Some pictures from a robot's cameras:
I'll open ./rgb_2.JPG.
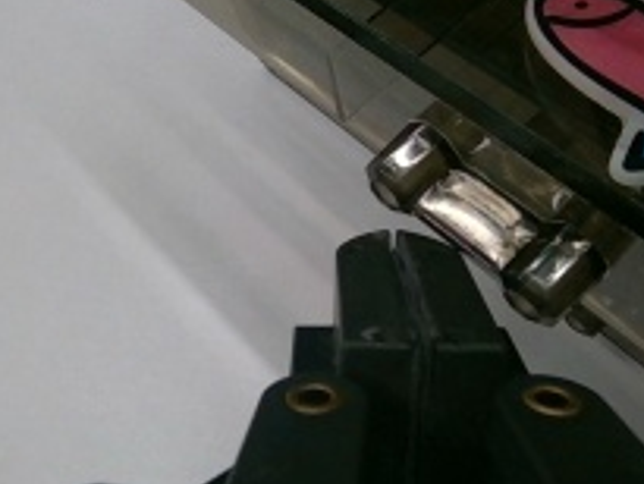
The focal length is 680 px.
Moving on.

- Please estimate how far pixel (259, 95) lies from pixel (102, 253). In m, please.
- 0.071m
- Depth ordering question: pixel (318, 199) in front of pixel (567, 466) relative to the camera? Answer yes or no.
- no
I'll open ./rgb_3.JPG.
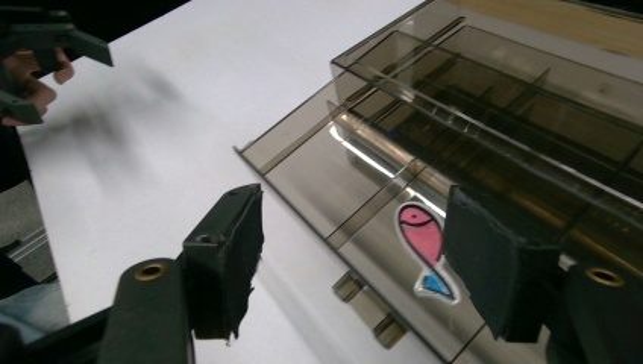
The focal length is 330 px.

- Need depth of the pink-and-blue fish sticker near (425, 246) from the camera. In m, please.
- 0.154m
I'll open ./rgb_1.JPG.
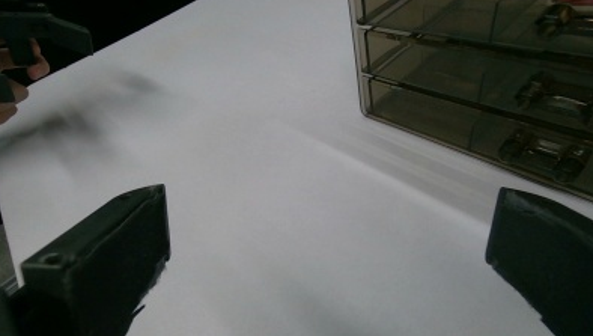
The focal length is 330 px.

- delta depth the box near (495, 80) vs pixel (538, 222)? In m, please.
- 0.087m
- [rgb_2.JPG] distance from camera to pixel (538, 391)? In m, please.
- 0.072m
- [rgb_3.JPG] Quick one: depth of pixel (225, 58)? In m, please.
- 0.435m
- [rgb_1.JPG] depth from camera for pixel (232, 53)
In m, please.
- 0.391m
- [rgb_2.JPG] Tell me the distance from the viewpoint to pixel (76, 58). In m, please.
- 0.246m
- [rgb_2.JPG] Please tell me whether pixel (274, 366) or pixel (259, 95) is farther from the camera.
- pixel (259, 95)
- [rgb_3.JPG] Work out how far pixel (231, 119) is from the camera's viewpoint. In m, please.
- 0.359m
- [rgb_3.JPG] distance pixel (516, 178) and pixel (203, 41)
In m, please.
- 0.461m
